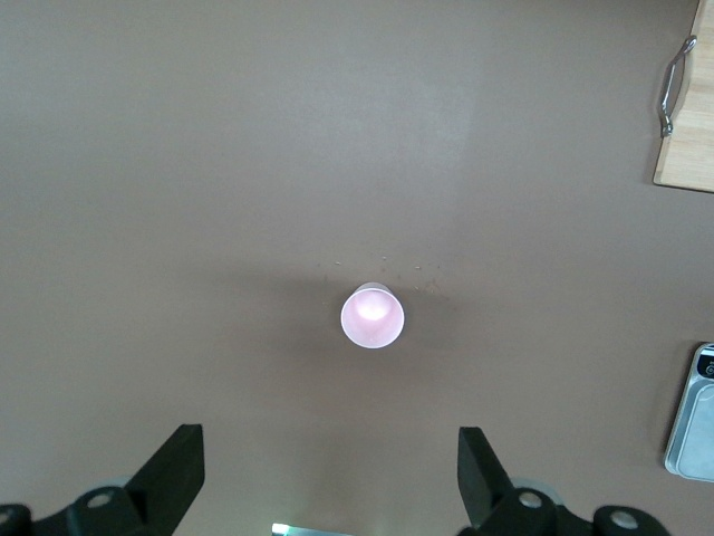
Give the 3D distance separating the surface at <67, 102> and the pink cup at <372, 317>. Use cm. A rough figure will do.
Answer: 50 cm.
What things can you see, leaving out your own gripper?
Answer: A pink cup, a wooden board with a metal handle, a pale blue device, and a light-coloured edge at the bottom.
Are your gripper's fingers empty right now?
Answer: Yes, they're empty.
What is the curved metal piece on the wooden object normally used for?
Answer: It is a handle, used for gripping and lifting or pulling the object it's attached to.
